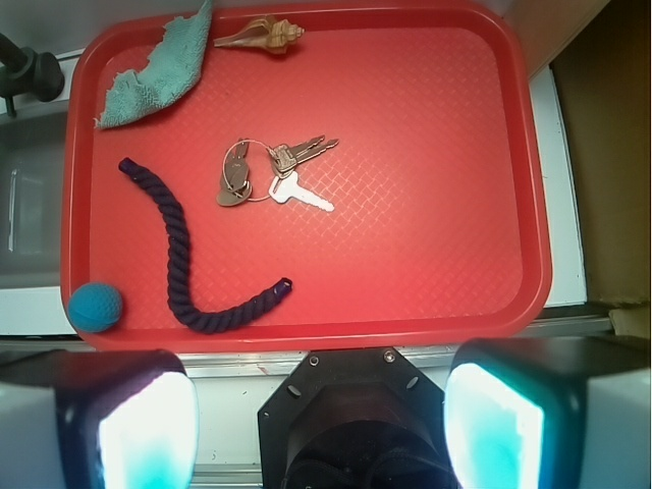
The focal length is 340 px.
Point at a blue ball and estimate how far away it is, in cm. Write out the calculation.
Position in the image: (96, 306)
Endpoints: (67, 307), (122, 307)
Span in pixels = 122 − 67 = 55 px
Actual span ≈ 4.0 cm
Depth = focal length × actual span ÷ span in pixels = 340 × 4.0 ÷ 55 = 24.7 cm
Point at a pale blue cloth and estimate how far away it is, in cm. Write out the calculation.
Position in the image: (153, 71)
Endpoints: (108, 127), (210, 25)
Span in pixels = √((210 − 108)² + (127 − 25)²) = 144 px
Actual span ≈ 12.4 cm
Depth = focal length × actual span ÷ span in pixels = 340 × 12.4 ÷ 144 = 29.3 cm
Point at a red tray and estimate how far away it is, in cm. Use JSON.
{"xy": [448, 122], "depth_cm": 28.3}
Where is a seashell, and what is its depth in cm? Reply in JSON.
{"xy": [263, 37], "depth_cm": 27.9}
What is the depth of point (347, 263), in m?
0.277
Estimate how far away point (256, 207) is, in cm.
28.2
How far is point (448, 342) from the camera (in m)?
0.261
